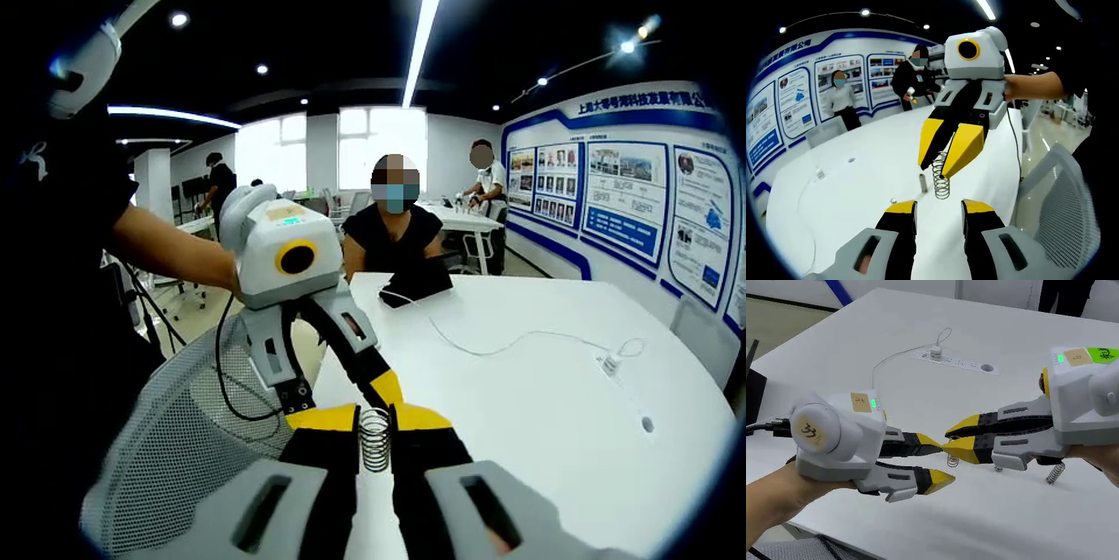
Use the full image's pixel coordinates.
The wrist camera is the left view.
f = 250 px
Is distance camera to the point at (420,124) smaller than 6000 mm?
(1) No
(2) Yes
2
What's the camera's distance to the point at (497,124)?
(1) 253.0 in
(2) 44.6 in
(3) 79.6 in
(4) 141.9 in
4
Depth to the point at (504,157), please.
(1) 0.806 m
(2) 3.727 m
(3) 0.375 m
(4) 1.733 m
2
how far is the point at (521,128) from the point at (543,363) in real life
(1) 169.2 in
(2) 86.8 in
1
